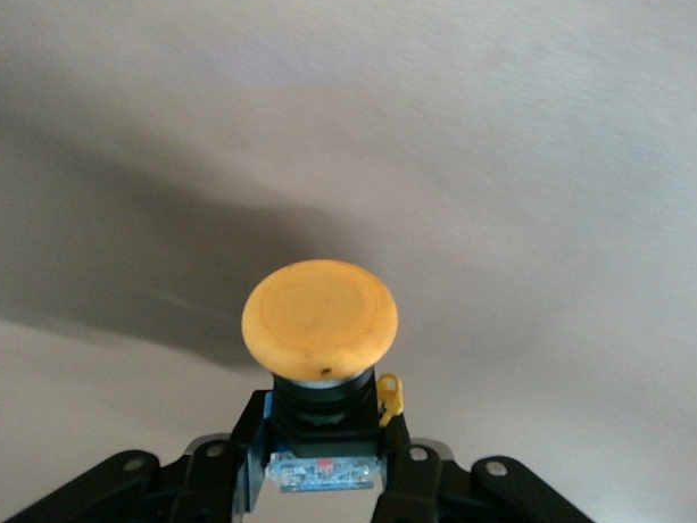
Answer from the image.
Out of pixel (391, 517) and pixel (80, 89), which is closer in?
pixel (391, 517)
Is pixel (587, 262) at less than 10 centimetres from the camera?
no
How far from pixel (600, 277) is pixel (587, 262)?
1.2 centimetres
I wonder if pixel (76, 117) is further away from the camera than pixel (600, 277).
no
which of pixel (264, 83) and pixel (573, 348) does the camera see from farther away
pixel (573, 348)
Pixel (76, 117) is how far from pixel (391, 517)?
12.4 centimetres
